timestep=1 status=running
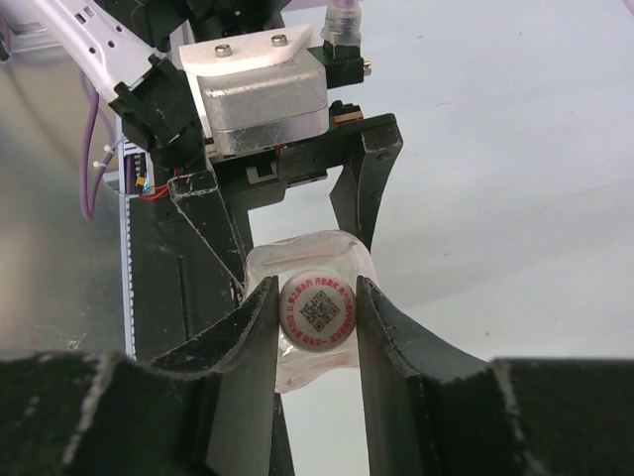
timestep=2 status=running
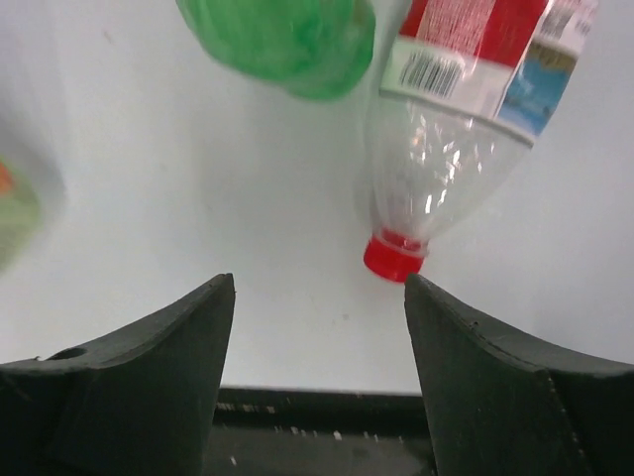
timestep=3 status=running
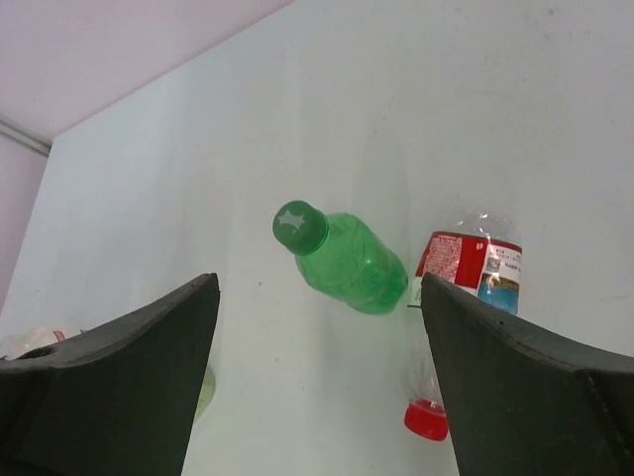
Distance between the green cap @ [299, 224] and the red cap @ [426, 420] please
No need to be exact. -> 17 centimetres
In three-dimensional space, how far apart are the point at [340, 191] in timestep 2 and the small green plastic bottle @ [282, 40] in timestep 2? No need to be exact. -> 13 centimetres
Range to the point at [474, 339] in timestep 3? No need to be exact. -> 10 centimetres
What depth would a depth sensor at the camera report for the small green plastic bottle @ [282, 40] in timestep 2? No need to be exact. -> 11 centimetres
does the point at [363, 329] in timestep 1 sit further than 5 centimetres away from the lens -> yes
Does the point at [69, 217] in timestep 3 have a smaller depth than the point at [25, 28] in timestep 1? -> no
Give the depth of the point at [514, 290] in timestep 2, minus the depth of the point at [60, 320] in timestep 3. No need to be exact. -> -38 centimetres
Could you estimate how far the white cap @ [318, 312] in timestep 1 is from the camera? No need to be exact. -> 14 centimetres
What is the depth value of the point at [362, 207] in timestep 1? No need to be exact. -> 23 centimetres
